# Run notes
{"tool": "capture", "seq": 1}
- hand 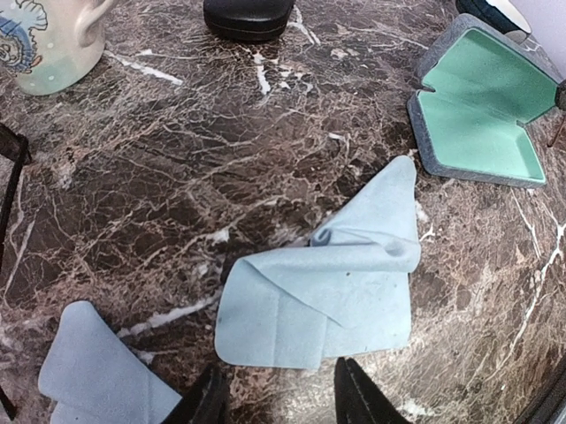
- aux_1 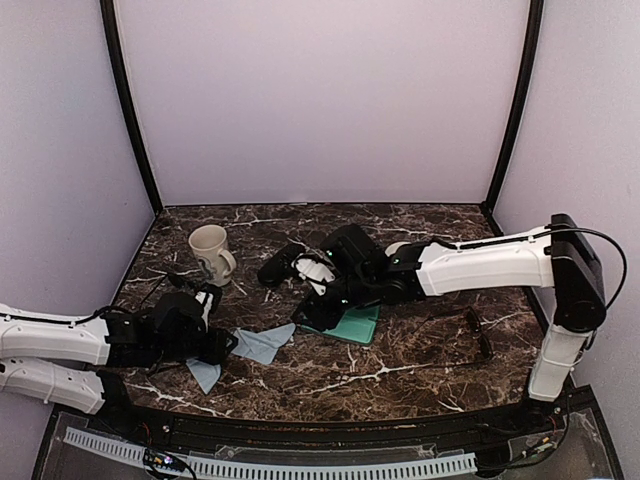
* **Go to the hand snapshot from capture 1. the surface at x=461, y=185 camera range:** 20.0 cm.
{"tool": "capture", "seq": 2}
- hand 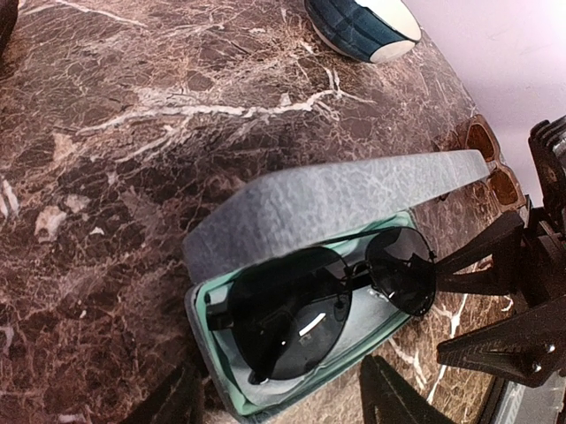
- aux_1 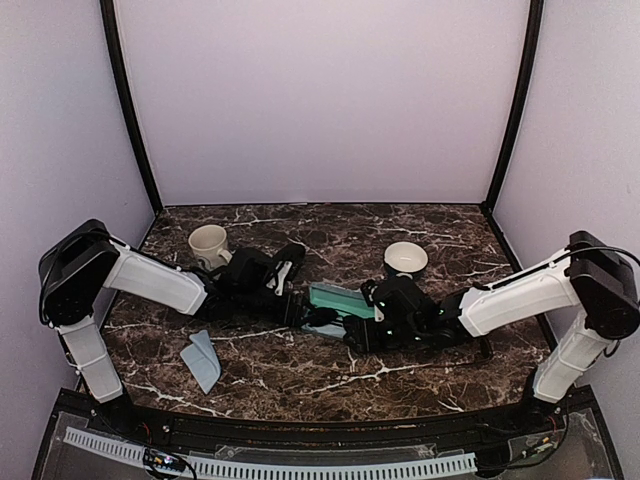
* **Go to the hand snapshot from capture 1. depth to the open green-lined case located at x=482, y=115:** 21.9 cm.
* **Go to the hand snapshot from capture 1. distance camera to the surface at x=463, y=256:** 18.0 cm.
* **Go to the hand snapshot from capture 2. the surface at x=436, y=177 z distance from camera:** 9.7 cm.
